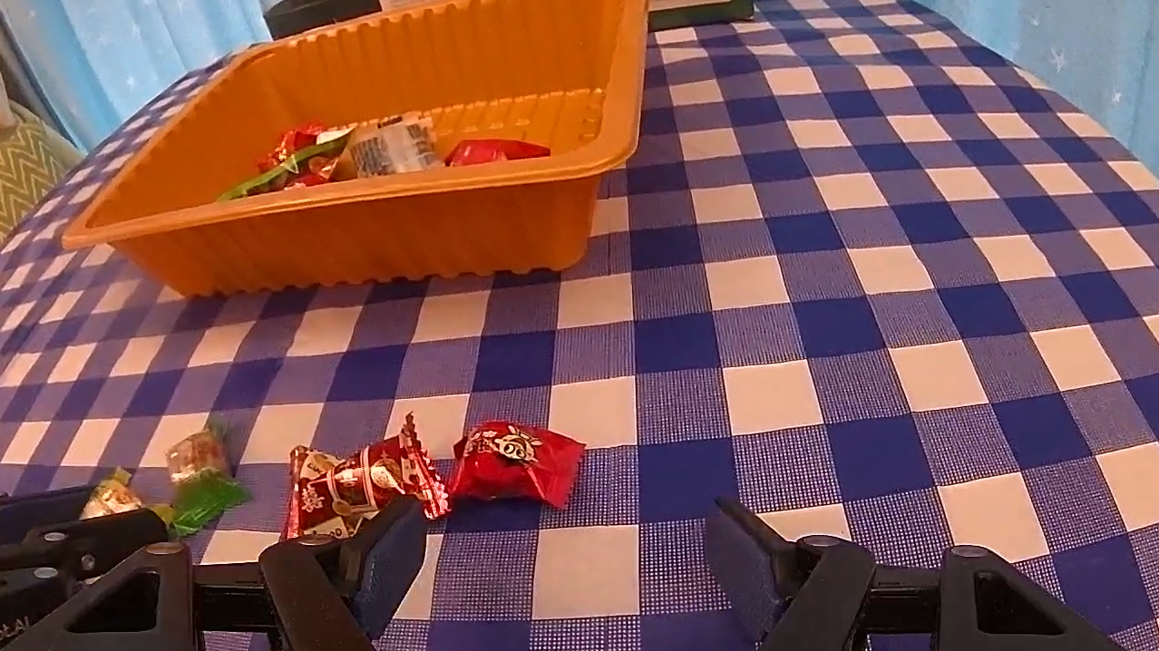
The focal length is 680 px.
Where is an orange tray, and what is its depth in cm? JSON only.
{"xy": [544, 60], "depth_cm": 36.5}
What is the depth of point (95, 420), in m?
0.26
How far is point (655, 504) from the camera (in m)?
0.18
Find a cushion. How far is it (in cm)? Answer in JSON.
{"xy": [30, 162], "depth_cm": 97.5}
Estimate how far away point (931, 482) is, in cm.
16.6
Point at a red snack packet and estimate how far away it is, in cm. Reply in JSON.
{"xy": [503, 457], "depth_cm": 18.5}
